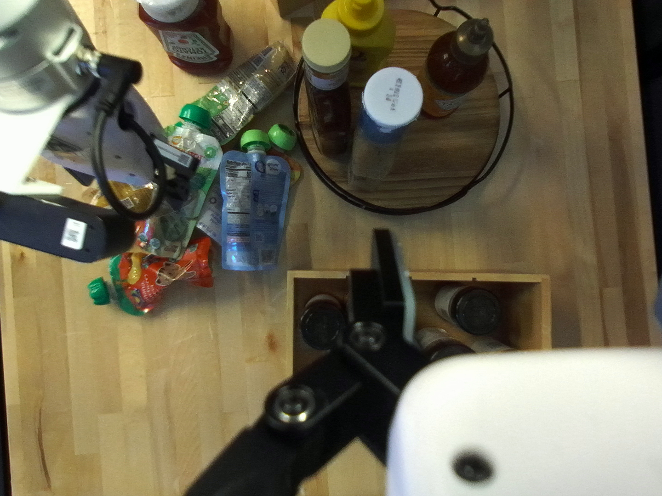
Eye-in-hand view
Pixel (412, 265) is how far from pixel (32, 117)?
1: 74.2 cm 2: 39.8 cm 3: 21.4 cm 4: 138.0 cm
2
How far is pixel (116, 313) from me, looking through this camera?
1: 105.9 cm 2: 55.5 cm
2
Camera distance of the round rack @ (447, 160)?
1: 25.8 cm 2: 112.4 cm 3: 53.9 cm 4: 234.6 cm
3
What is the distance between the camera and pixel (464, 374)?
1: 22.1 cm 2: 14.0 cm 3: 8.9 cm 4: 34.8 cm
3
